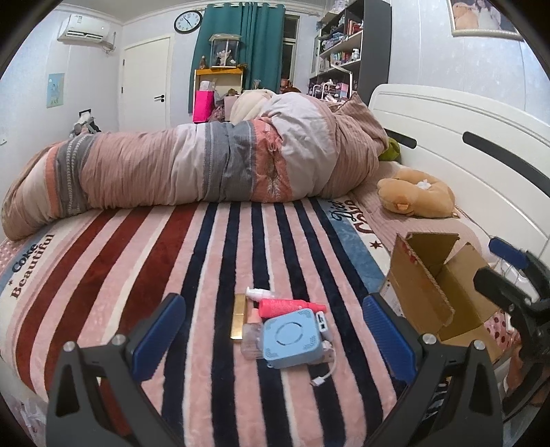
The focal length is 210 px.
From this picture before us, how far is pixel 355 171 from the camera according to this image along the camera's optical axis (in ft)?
2.121

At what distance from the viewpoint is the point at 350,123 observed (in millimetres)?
605

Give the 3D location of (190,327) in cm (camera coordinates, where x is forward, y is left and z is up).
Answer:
(29.6, 13.4, -15.2)

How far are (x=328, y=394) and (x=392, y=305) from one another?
0.165 metres

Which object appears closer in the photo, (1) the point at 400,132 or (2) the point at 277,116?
(2) the point at 277,116

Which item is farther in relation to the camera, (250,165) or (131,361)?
(250,165)

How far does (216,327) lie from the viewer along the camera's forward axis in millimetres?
304

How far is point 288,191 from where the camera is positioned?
65.3 cm

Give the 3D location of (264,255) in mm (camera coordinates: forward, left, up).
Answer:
(469, 22, -50)

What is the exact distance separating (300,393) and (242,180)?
0.543 metres

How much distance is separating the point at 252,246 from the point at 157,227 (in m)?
0.270

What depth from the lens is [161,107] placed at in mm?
2308

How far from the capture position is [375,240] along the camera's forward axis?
21.49 inches

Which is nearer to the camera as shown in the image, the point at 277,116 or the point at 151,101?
the point at 277,116

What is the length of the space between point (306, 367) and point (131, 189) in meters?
0.613

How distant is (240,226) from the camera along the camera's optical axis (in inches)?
22.16

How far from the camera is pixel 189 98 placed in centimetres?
227.4

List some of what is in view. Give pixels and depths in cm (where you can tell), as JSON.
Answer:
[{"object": "tan plush toy", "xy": [415, 198], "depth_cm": 49.8}, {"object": "rolled duvet", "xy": [206, 172], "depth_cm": 55.4}, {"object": "red bottle", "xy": [290, 306], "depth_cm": 32.1}, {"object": "white headboard", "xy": [481, 155]}, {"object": "small clear container", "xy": [251, 339]}]
